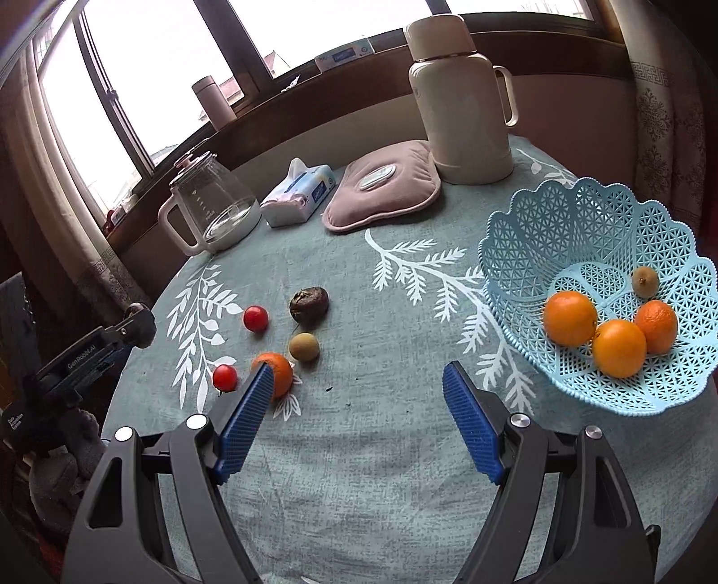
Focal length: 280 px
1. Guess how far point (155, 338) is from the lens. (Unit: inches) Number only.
15.3
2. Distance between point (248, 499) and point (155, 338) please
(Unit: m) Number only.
0.363
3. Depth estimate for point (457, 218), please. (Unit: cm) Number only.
29.3
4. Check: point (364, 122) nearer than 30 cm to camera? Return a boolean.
False
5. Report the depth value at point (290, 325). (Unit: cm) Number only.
28.5
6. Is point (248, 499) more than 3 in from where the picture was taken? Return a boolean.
True
